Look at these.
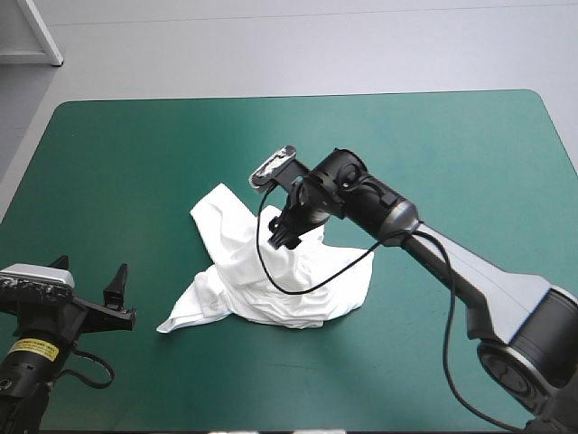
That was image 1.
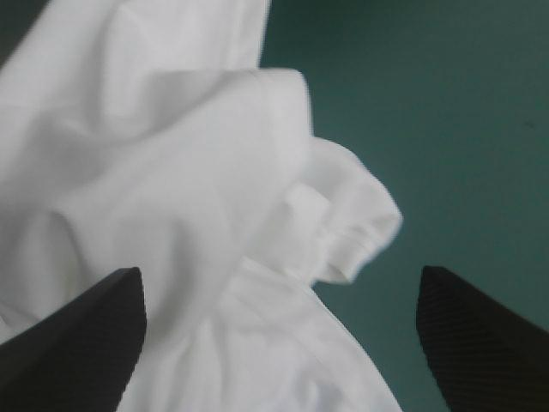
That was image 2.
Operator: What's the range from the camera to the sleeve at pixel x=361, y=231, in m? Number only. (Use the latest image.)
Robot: 0.241
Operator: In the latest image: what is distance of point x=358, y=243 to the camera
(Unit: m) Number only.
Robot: 0.240
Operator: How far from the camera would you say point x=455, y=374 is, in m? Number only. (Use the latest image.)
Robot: 0.101
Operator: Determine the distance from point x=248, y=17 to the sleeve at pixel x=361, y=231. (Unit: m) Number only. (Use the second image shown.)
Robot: 0.144
